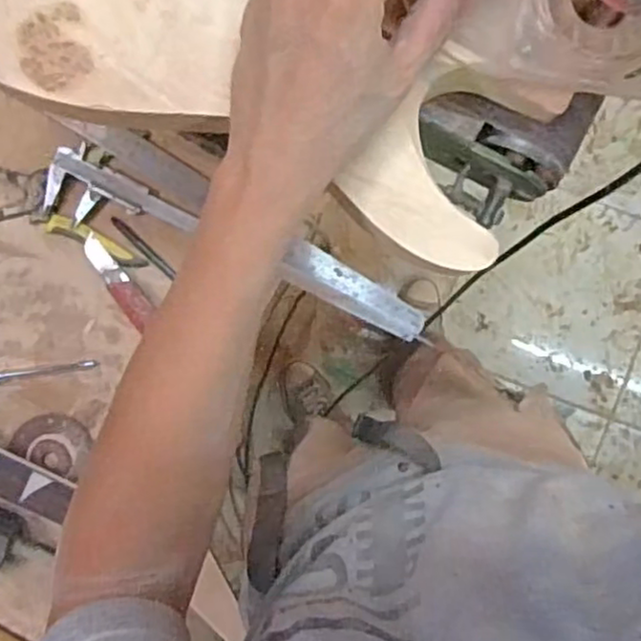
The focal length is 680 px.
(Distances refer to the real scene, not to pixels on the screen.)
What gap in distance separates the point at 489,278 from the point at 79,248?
3.082 ft

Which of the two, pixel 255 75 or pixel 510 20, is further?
pixel 510 20

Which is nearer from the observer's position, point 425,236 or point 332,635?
point 332,635

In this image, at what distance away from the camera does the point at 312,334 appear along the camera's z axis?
4.439 feet

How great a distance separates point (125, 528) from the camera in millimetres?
325

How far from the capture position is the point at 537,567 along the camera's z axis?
1.174ft

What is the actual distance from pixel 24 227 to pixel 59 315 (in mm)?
92

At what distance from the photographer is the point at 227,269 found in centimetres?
33.4

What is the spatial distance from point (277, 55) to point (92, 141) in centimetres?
39.0

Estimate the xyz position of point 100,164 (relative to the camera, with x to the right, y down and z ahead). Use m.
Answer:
(-0.213, -0.149, 0.661)

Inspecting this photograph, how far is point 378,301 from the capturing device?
0.691 meters

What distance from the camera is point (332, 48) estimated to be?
1.024 feet

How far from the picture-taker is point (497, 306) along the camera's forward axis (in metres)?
1.406

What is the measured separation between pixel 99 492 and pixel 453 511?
0.679ft

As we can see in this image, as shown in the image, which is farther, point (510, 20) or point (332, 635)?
point (510, 20)

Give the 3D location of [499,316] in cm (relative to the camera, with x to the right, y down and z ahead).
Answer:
(36.1, -0.4, 140.8)

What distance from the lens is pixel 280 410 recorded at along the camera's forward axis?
1363 mm

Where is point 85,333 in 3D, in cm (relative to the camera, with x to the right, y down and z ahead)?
(-23.4, 1.5, 66.9)

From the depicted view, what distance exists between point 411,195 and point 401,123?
0.124ft

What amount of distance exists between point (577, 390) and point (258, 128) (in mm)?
1234

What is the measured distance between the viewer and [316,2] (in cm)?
31.1
